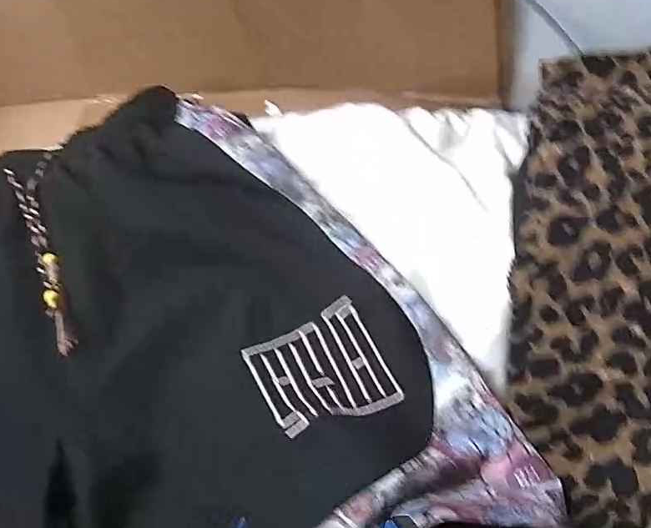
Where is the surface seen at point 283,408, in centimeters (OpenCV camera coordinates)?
(-2.6, 8.7, 37.0)

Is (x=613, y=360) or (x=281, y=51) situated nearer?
(x=613, y=360)

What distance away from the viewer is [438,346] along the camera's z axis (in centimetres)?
37.8

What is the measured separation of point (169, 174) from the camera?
0.49m

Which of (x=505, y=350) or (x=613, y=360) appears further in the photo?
(x=505, y=350)

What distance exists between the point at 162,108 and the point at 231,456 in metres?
0.33

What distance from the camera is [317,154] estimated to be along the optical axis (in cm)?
50.9

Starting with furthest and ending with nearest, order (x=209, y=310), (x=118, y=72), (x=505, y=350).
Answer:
(x=118, y=72), (x=209, y=310), (x=505, y=350)

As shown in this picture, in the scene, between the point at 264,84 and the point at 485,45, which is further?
the point at 264,84

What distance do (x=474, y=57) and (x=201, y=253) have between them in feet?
0.91

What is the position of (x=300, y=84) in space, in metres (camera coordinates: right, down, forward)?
(-0.023, -0.174, 0.585)

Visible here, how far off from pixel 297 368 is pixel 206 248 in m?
0.12

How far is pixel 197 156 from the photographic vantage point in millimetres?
493

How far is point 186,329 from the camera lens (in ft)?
1.40

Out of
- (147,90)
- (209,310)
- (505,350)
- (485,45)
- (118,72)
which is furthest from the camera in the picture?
(118,72)

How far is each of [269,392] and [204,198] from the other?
16.6 cm

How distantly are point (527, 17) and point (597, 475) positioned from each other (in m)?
0.35

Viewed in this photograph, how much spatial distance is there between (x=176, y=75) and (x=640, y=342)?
503 mm

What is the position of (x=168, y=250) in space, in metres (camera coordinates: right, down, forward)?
(-0.117, -0.012, 0.460)

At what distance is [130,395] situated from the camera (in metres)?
0.40

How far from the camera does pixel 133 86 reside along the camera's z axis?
0.64m

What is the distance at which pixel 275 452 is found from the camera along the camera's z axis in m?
0.35

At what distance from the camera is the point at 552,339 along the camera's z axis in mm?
332
